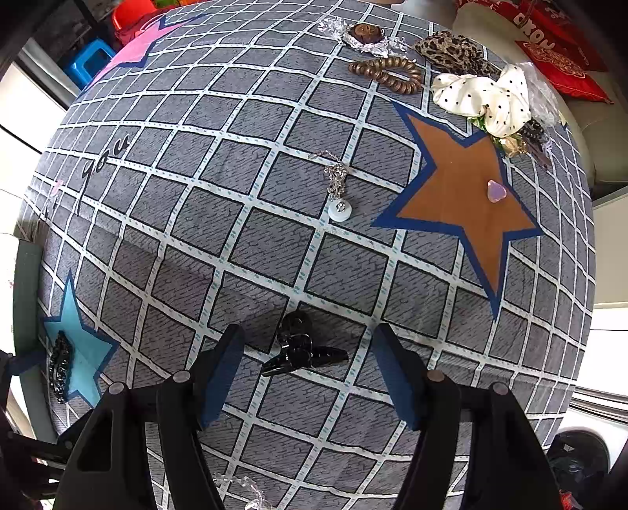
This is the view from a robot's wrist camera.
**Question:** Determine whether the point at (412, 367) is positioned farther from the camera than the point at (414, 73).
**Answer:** No.

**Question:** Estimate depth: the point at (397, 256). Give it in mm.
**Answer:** Roughly 128 mm from the viewpoint.

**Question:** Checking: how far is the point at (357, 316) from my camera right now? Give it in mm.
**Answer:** The camera is 123 mm from the point at (357, 316).

